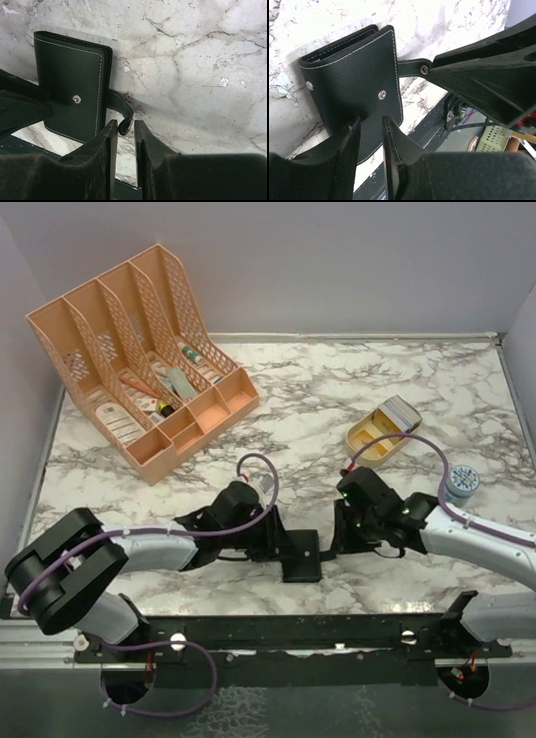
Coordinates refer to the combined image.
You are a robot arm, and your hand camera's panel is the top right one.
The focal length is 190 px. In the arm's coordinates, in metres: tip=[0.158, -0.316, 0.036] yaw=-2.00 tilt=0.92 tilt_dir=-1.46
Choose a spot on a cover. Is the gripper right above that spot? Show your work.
Cover: pixel (355, 76)
Spot straight below the gripper: (364, 116)
Error right in the picture ~ -0.007 m
Error up in the picture ~ 0.036 m
Picture right, in the arm's axes = (cos(yaw), sin(yaw)) = (cos(-2.00), sin(-2.00)) = (-0.416, -0.909)
Picture up, in the arm's axes = (-sin(yaw), cos(yaw)) = (0.909, -0.416)
Move = error right * picture right + error up * picture up = -0.007 * (-0.416, -0.909) + 0.036 * (0.909, -0.416) = (0.036, -0.009) m
New position = tip + move = (0.158, -0.316) + (0.036, -0.009) = (0.194, -0.325) m
Length of the move = sqrt(0.036**2 + (-0.009)**2) = 0.037 m
Lined up (within 0.02 m)? 0.037 >= 0.02, so no
